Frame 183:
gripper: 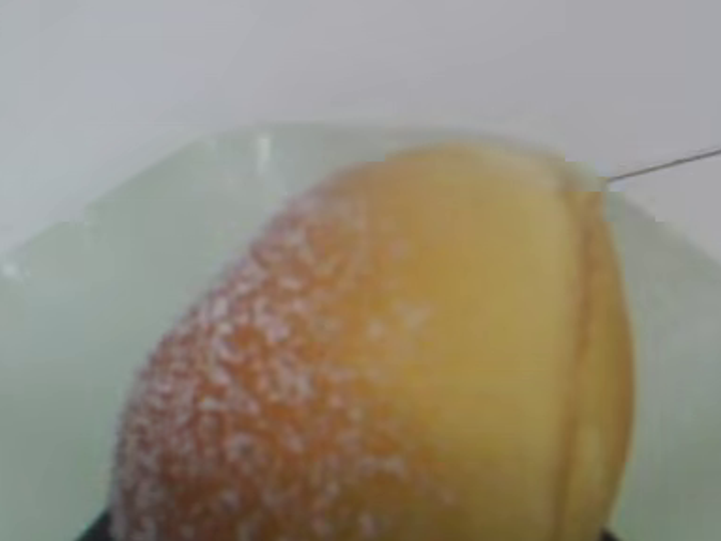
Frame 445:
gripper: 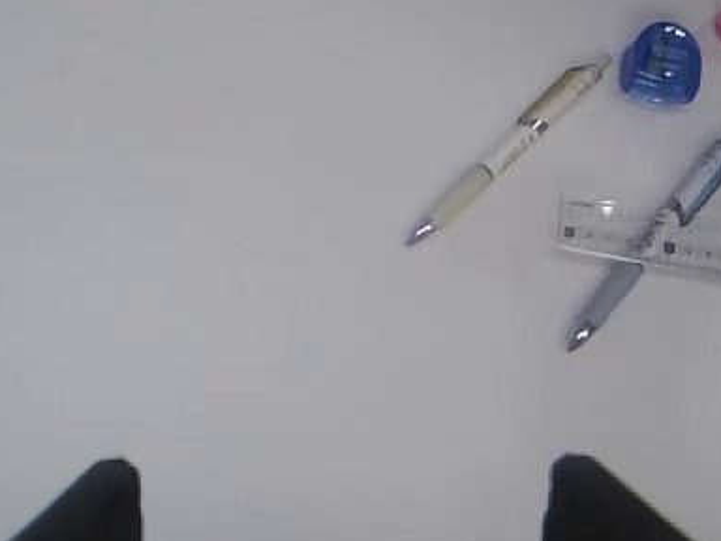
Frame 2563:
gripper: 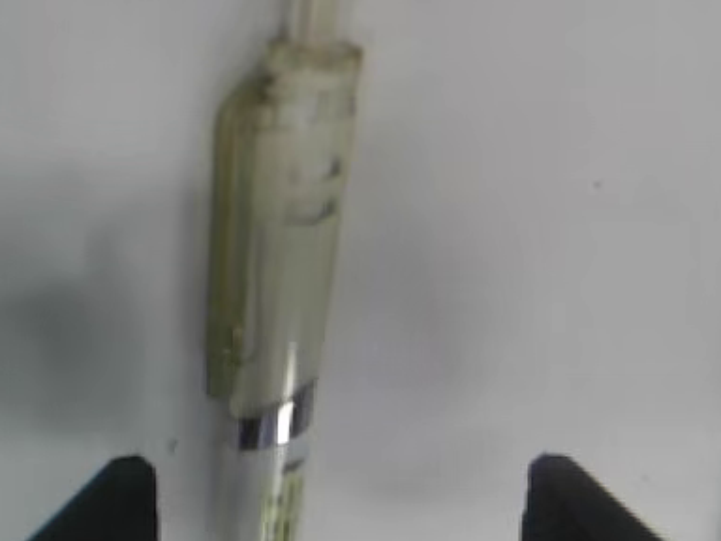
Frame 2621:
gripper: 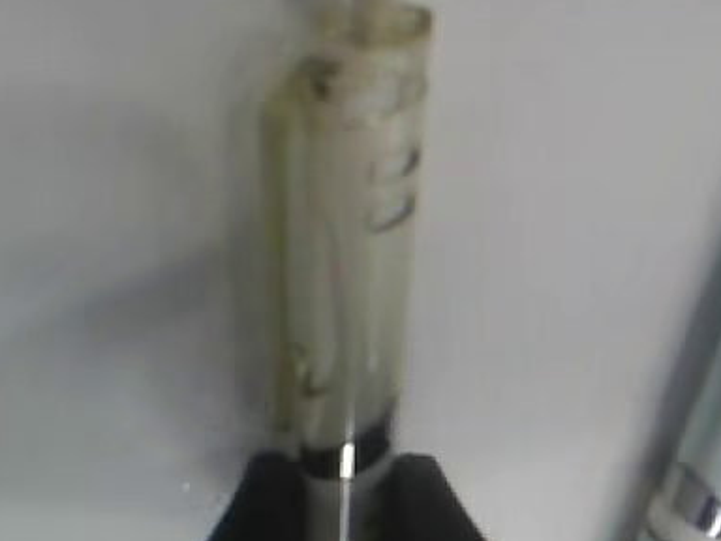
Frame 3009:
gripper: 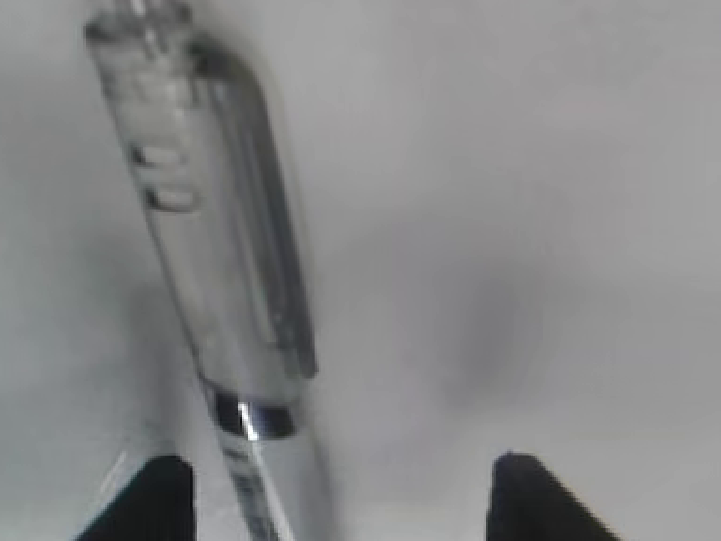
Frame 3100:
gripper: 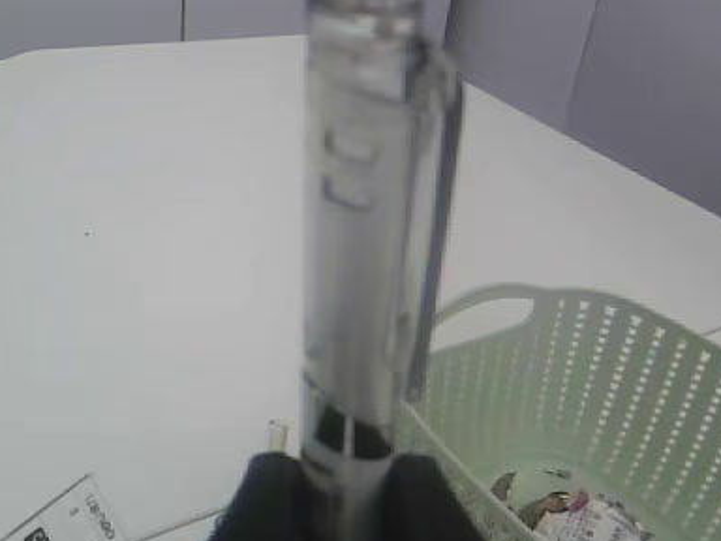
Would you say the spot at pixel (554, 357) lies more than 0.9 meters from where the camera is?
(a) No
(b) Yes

a

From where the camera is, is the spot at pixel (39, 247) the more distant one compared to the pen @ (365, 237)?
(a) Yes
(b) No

a

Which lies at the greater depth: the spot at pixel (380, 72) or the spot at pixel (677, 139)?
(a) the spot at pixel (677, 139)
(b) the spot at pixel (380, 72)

a

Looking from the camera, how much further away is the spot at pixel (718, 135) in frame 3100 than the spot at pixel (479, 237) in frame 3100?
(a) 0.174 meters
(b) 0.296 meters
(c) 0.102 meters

b

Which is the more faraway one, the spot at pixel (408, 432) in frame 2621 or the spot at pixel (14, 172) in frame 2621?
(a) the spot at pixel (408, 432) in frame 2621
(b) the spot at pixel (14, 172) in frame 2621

a

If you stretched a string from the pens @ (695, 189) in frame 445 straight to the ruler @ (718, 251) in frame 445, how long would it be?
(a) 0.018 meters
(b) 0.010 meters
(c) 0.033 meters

c

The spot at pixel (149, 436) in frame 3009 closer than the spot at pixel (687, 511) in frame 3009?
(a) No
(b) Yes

b

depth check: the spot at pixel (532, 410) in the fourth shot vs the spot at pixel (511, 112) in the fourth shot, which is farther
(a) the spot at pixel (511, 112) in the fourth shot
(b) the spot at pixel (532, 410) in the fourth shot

b

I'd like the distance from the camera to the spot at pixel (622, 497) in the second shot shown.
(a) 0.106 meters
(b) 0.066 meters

a

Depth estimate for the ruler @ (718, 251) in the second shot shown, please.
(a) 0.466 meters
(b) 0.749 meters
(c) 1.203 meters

a

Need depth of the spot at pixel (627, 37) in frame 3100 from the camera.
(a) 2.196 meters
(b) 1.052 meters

b

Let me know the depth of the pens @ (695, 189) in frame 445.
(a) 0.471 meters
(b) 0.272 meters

a

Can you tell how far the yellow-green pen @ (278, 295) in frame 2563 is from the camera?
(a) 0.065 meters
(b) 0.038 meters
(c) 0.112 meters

c

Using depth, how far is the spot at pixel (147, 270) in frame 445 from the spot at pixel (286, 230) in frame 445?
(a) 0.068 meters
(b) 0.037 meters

a

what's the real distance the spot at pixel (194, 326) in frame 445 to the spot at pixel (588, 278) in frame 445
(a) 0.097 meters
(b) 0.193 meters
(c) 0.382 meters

b

